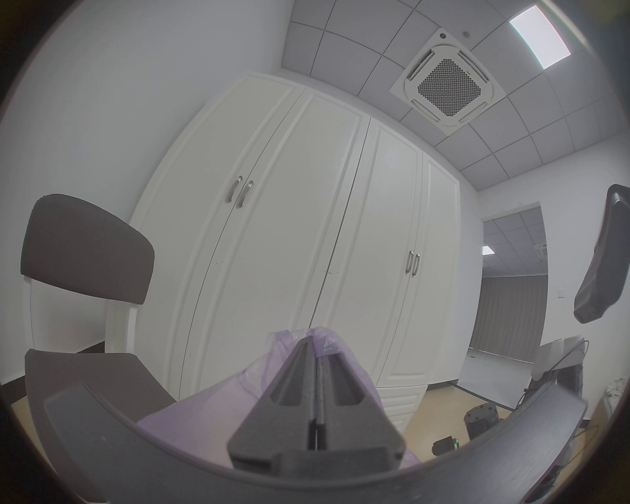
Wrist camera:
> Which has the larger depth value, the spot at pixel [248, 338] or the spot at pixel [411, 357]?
The spot at pixel [411, 357] is the more distant one.
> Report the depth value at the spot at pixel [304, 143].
65.9 cm, roughly.
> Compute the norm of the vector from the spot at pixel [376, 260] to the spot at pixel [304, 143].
Around 58.6 cm, point to point.
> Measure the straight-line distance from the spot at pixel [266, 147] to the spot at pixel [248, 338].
Around 73.1 cm, point to point.
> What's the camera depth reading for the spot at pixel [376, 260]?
Close to 68.2 cm.
